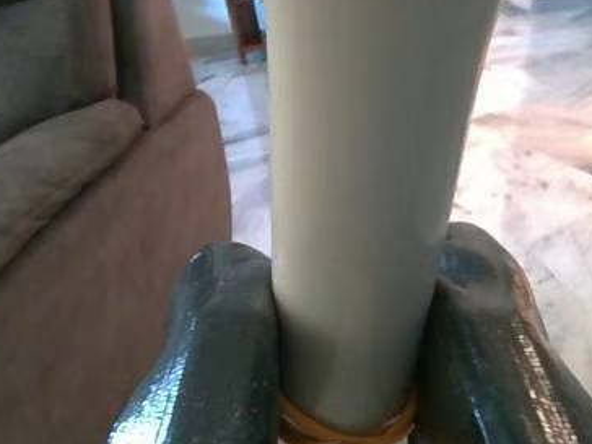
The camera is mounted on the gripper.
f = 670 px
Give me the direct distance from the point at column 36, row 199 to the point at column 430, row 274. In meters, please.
0.847
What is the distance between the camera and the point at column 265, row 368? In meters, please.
0.073
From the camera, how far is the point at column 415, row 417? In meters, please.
0.087
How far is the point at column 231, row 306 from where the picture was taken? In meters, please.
0.077
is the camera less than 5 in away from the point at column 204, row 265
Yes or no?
Yes.
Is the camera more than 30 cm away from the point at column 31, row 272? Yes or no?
Yes.
